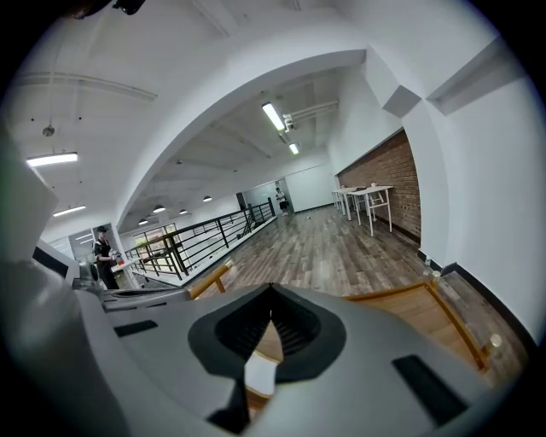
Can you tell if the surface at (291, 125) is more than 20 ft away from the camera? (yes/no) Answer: no
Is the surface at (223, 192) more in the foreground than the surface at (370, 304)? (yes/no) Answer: no
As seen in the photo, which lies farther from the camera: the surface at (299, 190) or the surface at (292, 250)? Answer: the surface at (299, 190)
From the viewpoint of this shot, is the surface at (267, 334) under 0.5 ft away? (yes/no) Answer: no
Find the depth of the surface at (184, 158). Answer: 10.7 ft
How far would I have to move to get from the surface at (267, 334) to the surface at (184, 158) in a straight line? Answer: 14.9 ft
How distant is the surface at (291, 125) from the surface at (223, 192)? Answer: 12.3 ft
